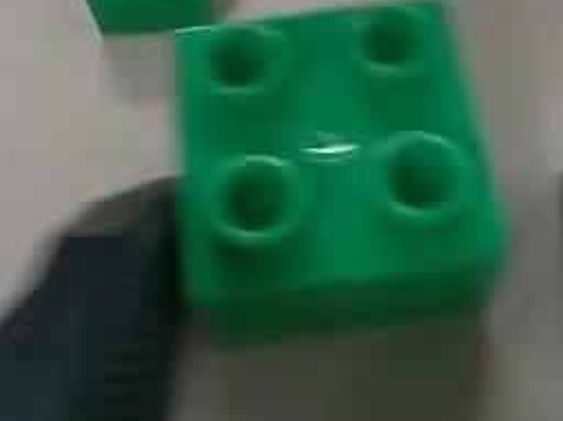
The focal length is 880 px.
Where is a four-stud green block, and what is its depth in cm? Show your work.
Location: (333, 153)
Edges: (310, 13), (352, 329)
Span in the image = sqrt((352 - 310)**2 + (329 - 13)**2) = 319 px
Physical span ~ 3.4 cm
Distance = focal length * physical span / span in the image = 880 * 3.4 / 319 = 9.4 cm
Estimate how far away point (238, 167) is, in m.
0.084
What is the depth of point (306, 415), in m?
0.092
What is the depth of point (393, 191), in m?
0.086
